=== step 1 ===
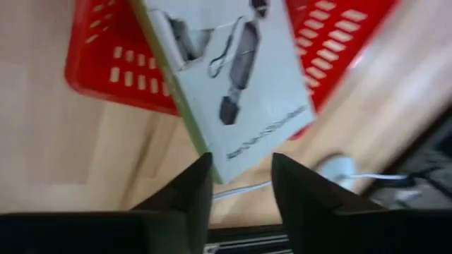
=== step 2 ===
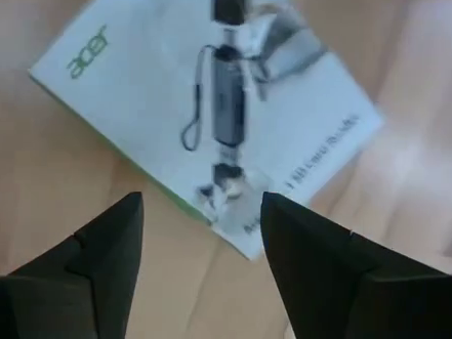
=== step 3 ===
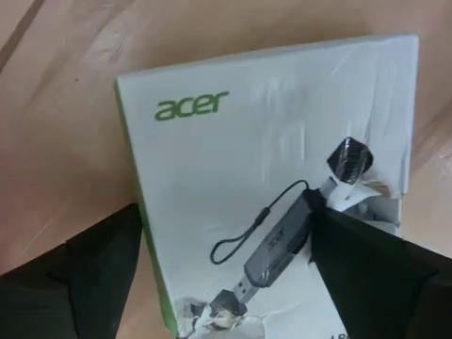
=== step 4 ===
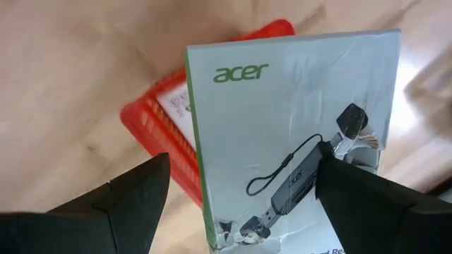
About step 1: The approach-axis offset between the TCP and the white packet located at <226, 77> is 2.8 cm.
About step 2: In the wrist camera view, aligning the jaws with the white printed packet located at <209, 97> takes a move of 0.1 cm right and 3.2 cm up.
